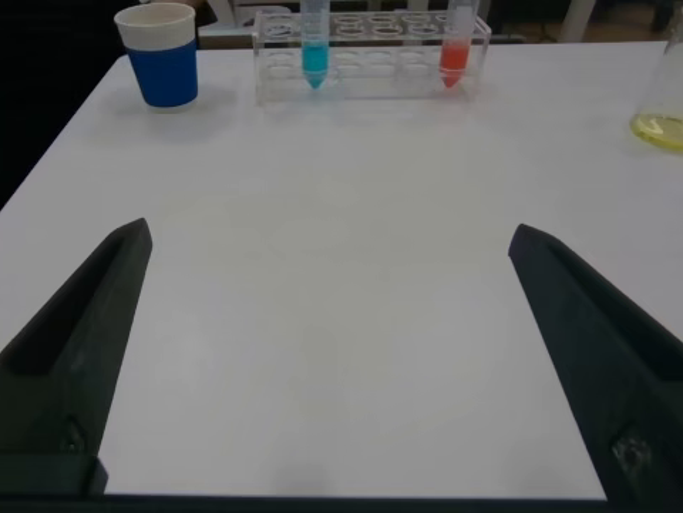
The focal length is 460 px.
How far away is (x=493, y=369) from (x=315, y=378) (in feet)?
0.328

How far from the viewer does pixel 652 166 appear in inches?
16.97

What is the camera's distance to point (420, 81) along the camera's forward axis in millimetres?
521

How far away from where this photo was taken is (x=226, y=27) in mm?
1969

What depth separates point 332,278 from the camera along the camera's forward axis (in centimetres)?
31.0

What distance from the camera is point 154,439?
223mm

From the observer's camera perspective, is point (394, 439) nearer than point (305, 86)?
Yes

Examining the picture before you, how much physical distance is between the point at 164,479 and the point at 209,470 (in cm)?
2.2

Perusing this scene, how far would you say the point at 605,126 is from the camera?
481 mm

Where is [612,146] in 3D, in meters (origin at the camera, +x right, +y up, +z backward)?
(0.250, 0.103, -0.454)

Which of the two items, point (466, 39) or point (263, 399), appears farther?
point (466, 39)

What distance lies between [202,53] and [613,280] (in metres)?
0.529

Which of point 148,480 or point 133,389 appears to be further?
point 133,389

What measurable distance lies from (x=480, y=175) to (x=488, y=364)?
0.193m

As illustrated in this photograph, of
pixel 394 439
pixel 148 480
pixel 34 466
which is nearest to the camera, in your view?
pixel 34 466

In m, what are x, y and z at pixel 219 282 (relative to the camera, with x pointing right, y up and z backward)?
(-0.082, -0.018, -0.302)

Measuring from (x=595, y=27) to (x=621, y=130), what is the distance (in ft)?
10.011

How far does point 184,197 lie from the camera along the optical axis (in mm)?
367

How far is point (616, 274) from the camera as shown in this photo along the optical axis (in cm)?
33.1

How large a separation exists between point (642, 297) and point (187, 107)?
1.430 feet

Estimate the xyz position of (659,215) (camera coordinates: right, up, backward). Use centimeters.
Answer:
(24.3, 3.1, -37.9)

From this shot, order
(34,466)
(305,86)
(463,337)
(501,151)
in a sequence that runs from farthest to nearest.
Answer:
(305,86) > (501,151) > (463,337) > (34,466)

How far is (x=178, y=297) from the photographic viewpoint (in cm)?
29.0
